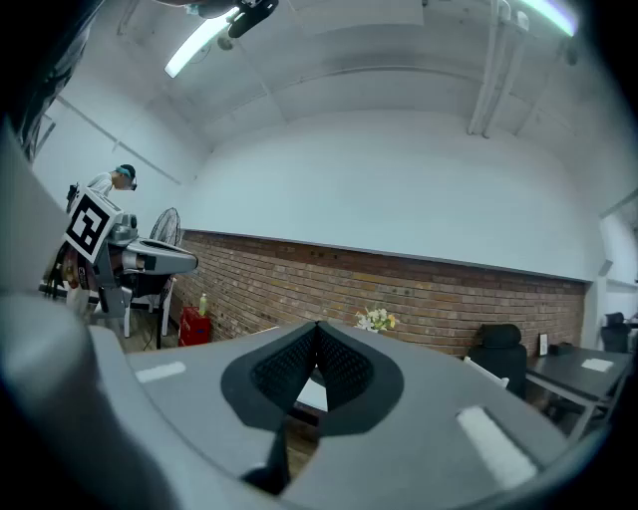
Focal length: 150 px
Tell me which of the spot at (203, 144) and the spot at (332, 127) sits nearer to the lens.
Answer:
the spot at (332, 127)
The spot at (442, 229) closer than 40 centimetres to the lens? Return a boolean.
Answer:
false
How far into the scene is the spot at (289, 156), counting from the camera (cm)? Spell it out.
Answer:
one hundred thirty-seven centimetres
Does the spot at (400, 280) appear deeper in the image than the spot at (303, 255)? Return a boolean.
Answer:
false
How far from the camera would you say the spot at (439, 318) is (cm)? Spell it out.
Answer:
eighty centimetres
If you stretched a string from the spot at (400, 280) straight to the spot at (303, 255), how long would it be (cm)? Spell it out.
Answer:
seventy-five centimetres
